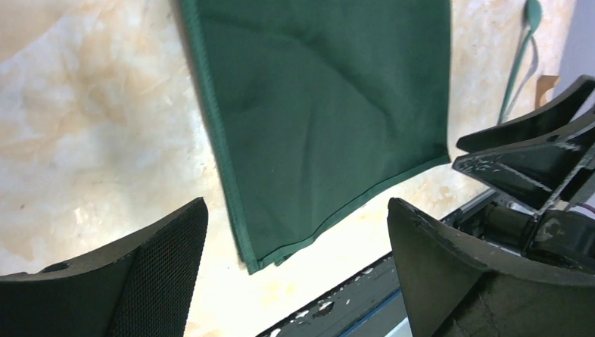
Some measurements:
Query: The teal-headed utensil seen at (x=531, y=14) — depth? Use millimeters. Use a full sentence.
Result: The range from the camera to the teal-headed utensil seen at (x=531, y=14) is 437 millimeters.
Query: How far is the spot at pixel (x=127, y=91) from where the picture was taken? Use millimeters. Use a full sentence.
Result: The spot at pixel (x=127, y=91) appears at a camera distance of 165 millimeters.
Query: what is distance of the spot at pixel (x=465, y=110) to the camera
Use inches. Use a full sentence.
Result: In this image, the depth of the spot at pixel (x=465, y=110) is roughly 15.9 inches.
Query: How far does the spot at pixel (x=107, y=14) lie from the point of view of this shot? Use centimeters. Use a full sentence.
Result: Relative to the camera, the spot at pixel (x=107, y=14) sits at a depth of 15.0 centimeters.
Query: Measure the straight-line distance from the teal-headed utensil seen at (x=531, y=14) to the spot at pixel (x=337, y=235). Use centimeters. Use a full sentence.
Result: A straight line from the teal-headed utensil seen at (x=531, y=14) to the spot at pixel (x=337, y=235) would be 41.1 centimeters long.
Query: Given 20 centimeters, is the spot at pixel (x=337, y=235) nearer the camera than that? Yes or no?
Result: No.
